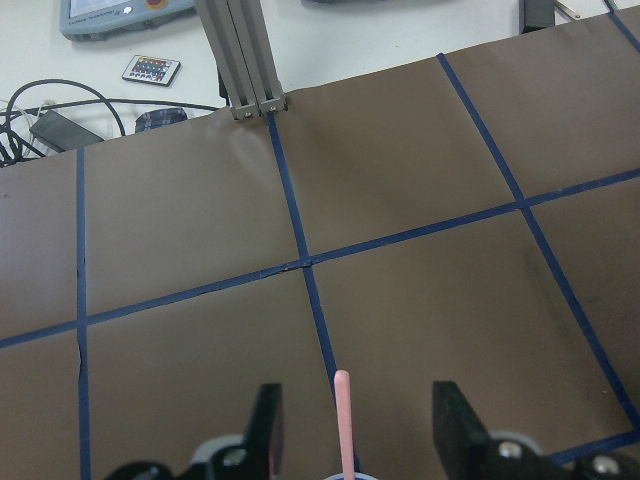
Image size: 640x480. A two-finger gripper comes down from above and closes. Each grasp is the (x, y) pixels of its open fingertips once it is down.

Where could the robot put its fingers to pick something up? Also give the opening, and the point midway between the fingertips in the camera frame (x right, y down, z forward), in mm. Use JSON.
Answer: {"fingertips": [[320, 416], [369, 415]], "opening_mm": 29, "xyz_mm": [14, 104, 274]}

